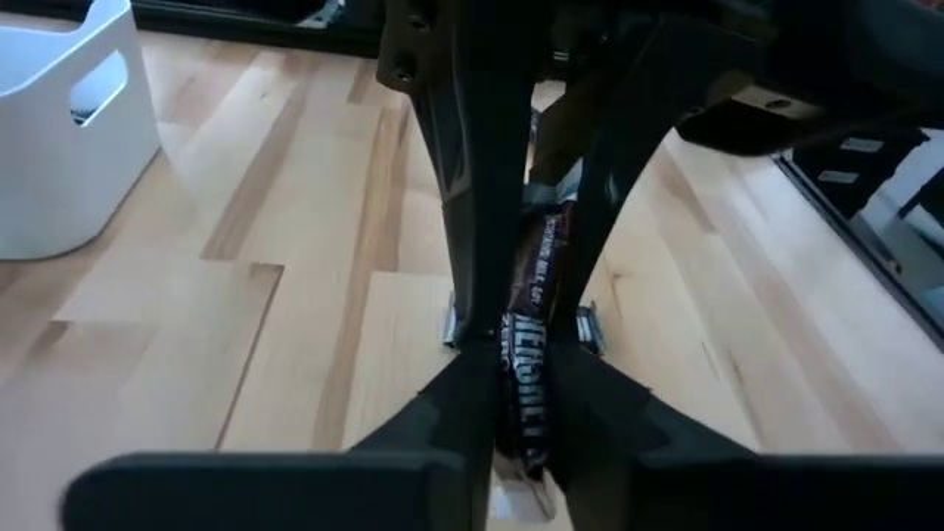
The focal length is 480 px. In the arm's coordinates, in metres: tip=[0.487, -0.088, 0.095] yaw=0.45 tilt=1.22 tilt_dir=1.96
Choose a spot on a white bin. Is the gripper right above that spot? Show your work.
White bin: at (80, 142)
Going straight down, the gripper lands at: (520, 352)
Error right in the image ~ -0.188 m
Error up in the image ~ 0.131 m
Image right, in the arm's axes = (cos(yaw), sin(yaw)) = (cos(0.45), sin(0.45)) = (0.900, 0.435)
Image up, in the arm's axes = (-sin(yaw), cos(yaw)) = (-0.435, 0.900)
Move = error right * image right + error up * image up = -0.188 * (0.900, 0.435) + 0.131 * (-0.435, 0.900) = (-0.226, 0.036) m
Target = tip + move = (0.487, -0.088) + (-0.226, 0.036) = (0.261, -0.052) m
Distance to move = sqrt((-0.226)**2 + 0.036**2) = 0.229 m
Lined up (within 0.02 m)? 0.229 >= 0.02, so no
